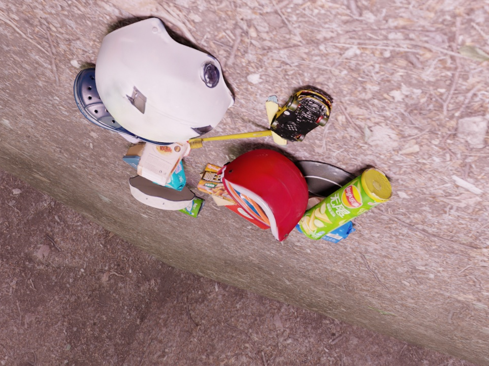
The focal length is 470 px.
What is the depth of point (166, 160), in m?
1.088
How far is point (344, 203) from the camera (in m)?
0.933
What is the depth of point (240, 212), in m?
1.405
